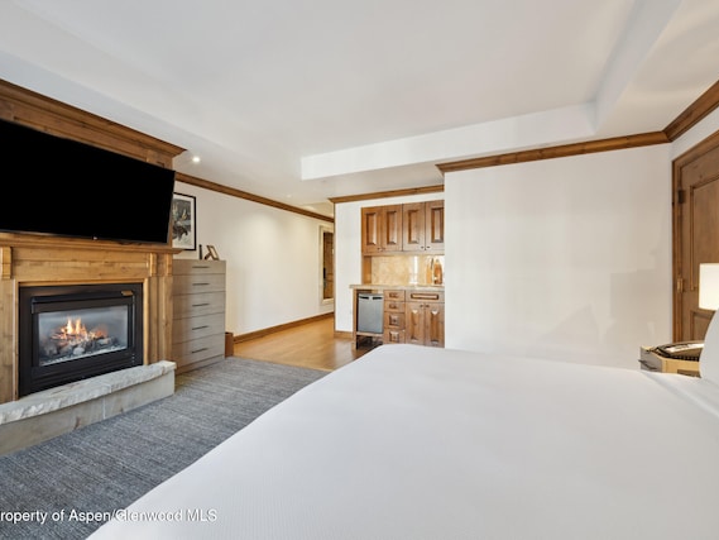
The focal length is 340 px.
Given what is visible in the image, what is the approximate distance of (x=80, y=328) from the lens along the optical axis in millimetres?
2602

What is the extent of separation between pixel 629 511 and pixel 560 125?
11.2ft

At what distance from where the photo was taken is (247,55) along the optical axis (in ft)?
7.59

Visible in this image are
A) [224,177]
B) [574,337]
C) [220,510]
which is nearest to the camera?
[220,510]

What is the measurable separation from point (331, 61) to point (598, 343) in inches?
139

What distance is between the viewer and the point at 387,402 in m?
1.19

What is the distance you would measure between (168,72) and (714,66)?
3.63m

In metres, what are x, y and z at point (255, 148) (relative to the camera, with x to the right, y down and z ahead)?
(-1.17, -1.36, 3.71)

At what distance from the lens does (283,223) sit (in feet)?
20.7

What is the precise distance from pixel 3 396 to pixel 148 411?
2.92ft

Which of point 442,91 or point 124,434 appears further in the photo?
point 442,91

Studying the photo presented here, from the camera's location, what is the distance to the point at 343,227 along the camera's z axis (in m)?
5.80

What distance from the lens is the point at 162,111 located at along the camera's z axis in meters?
2.69

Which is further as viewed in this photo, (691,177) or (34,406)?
(691,177)

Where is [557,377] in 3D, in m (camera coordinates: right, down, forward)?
(0.88, 0.48, 1.54)

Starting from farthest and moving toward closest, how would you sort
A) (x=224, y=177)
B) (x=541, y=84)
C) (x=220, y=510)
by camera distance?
(x=224, y=177), (x=541, y=84), (x=220, y=510)

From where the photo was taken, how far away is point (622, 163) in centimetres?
334

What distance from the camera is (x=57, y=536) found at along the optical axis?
1.40 meters

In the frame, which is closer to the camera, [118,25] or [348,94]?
[118,25]

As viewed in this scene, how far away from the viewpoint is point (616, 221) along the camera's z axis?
132 inches

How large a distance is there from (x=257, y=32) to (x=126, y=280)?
2.28 m

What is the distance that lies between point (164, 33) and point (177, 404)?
2.76 metres

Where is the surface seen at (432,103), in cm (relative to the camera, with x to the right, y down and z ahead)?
(66, -151, 308)
